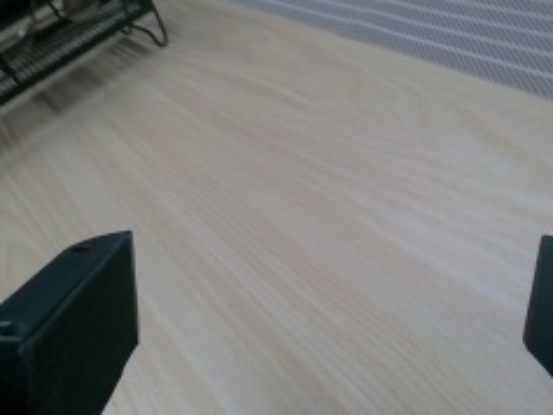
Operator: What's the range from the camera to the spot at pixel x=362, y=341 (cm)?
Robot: Around 15.6 cm
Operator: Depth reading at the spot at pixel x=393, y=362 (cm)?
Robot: Around 14.8 cm
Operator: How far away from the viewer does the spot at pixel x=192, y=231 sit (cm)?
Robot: Around 21.9 cm
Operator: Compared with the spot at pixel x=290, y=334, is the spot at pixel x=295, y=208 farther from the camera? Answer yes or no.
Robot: Yes
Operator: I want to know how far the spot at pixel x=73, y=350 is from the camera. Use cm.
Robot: Around 7.2 cm
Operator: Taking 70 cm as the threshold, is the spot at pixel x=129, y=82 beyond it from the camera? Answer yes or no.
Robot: No
